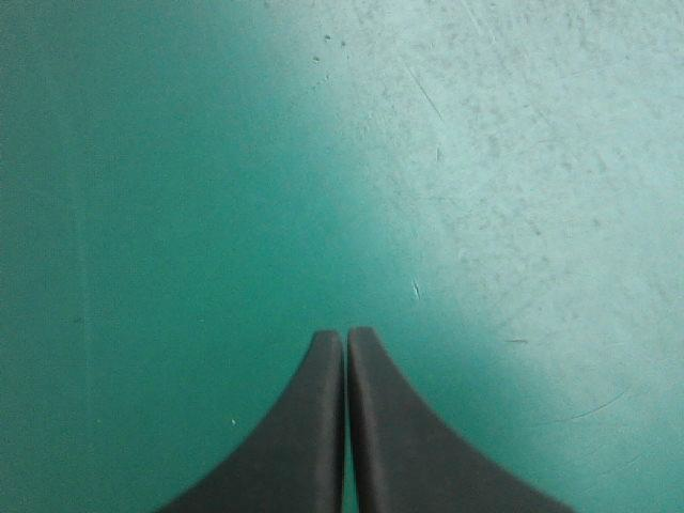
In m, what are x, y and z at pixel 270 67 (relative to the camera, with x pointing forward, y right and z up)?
(0.300, -0.038, 0.092)

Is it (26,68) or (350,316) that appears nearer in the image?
(350,316)

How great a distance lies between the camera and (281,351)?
10.65 inches

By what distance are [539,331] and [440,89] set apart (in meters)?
0.129

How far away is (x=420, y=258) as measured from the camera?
0.261m

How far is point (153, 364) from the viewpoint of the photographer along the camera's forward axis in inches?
11.31

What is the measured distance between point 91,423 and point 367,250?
178mm

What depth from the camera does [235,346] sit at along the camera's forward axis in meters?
0.277

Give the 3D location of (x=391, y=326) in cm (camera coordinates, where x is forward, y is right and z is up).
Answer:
(25.9, 2.6, -4.7)

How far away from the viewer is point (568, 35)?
261 mm

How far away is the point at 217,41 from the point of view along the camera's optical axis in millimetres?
311

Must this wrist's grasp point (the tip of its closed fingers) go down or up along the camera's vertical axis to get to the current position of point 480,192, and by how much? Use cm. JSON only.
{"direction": "up", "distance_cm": 5.0}

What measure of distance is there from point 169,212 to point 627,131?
0.238 metres

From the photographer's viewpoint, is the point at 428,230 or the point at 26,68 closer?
the point at 428,230

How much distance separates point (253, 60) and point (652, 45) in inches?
7.98

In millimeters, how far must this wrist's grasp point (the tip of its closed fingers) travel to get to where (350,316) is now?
145

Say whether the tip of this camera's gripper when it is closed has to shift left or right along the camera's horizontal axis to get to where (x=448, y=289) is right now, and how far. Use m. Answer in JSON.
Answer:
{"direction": "right", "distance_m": 0.052}

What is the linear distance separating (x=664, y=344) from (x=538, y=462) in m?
0.074

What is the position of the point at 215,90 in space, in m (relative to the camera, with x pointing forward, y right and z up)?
(0.306, -0.071, 0.081)

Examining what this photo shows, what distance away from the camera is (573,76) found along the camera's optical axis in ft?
0.842

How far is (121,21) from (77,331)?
0.623 feet

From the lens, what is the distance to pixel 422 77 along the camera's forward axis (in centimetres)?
27.6

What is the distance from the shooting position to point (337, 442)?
0.086m

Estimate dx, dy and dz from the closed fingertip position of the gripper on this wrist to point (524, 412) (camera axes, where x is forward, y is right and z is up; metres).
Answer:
(0.118, 0.082, -0.050)
